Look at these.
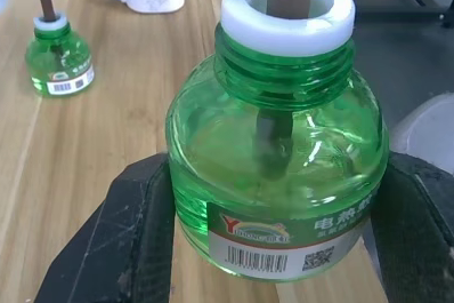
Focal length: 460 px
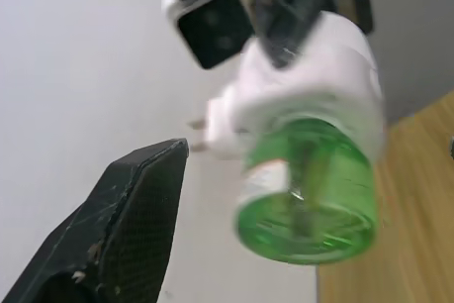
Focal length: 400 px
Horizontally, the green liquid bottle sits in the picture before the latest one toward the left.
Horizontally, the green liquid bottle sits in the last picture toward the right.
